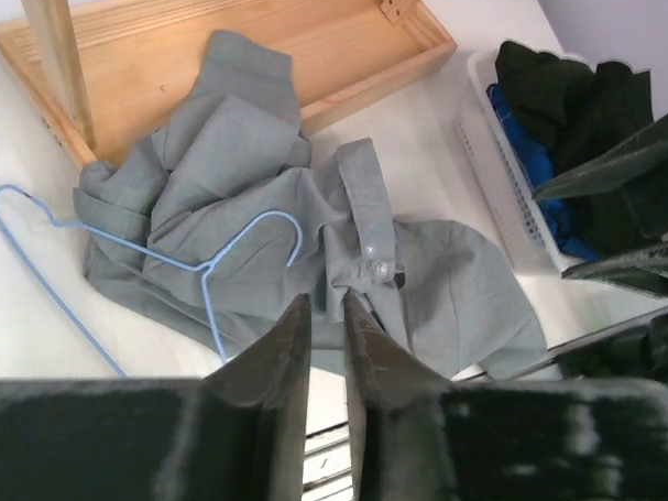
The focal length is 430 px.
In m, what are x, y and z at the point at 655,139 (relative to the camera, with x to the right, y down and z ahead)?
(0.182, -0.063, 0.241)

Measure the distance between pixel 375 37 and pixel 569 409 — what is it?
74.3 centimetres

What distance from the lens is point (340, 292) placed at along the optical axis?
397mm

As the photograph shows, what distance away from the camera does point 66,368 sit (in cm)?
39.4

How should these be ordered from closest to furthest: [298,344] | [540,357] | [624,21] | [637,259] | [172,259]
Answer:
[298,344] → [637,259] → [172,259] → [540,357] → [624,21]

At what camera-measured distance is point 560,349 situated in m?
0.595

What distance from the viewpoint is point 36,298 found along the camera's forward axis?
0.405 metres

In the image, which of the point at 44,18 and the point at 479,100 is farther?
the point at 479,100

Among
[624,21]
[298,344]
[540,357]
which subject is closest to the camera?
[298,344]

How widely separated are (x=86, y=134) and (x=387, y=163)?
0.373 m

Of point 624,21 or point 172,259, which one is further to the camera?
point 624,21

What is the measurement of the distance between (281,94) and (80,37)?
241mm

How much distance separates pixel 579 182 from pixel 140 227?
1.192 feet

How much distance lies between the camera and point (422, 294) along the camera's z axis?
489 millimetres

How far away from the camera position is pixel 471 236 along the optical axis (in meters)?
0.496

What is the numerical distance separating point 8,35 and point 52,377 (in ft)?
1.154

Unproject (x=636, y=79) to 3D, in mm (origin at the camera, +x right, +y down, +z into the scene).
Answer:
(398, -225, 558)

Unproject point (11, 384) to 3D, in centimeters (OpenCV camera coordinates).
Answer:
(-2.6, 1.1, 3.5)

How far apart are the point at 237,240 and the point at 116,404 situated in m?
0.391

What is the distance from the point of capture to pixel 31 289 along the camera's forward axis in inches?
16.00

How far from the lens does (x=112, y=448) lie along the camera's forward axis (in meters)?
0.031

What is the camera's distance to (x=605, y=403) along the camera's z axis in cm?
3.3

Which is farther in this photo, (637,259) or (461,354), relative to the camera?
(461,354)
